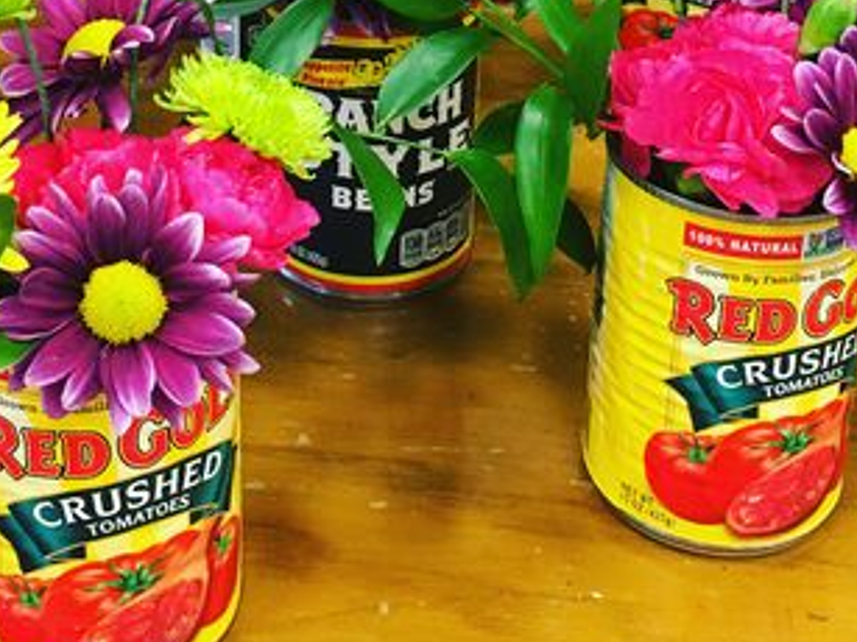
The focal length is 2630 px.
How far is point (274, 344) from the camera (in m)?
0.966
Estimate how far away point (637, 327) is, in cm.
84.9
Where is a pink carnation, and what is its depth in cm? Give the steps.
Location: (718, 110)
Edge pixels: (654, 43), (810, 202)
Span in pixels = √((810 - 654)² + (202 - 43)²) = 223 px
Physical span ≈ 6.8 cm
Depth = focal length × physical span / span in pixels = 2630 × 6.8 / 223 = 80.2 cm
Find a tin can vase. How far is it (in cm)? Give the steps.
Location: (721, 369)
Edge pixels: (707, 207), (732, 554)
Span in pixels = √((732 - 707)² + (554 - 207)²) = 348 px
Physical span ≈ 11.1 cm
Depth = focal length × physical span / span in pixels = 2630 × 11.1 / 348 = 83.9 cm
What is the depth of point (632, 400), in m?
0.859
